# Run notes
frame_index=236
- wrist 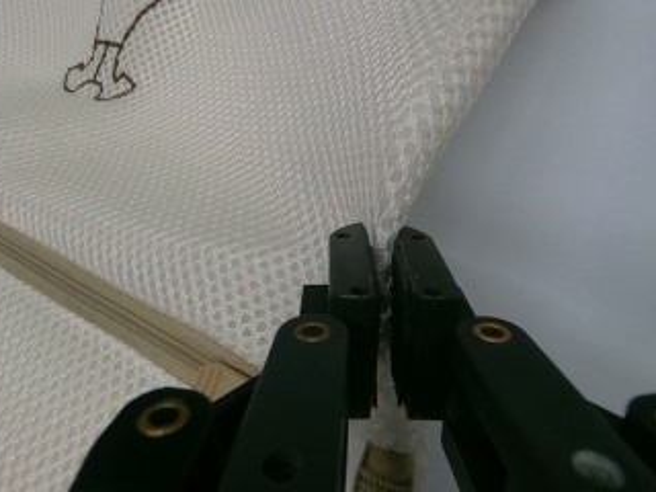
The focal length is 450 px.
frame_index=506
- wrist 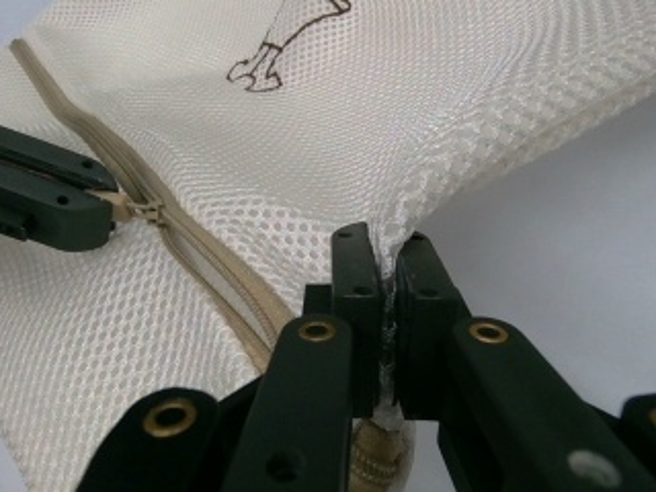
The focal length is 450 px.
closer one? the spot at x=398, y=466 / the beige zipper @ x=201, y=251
the spot at x=398, y=466

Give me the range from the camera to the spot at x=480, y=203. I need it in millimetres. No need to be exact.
177 mm

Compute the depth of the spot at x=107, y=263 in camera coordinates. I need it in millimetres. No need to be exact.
150 mm

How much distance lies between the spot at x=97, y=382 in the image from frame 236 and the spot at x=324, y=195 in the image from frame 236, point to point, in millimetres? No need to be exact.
91 mm

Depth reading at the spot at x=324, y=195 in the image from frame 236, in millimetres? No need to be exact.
153 mm

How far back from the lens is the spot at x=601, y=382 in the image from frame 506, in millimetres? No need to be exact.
135 mm

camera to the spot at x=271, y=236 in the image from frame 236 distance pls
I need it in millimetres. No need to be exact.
144 mm

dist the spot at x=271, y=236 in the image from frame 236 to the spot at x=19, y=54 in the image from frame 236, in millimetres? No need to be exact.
199 mm

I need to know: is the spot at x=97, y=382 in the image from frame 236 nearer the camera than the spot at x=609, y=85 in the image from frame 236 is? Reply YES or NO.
YES

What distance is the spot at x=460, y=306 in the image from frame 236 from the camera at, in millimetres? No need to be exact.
75 mm

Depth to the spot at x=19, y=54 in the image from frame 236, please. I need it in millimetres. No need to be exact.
237 mm

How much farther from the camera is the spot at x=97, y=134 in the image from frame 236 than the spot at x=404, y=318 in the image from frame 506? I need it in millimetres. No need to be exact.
119 mm

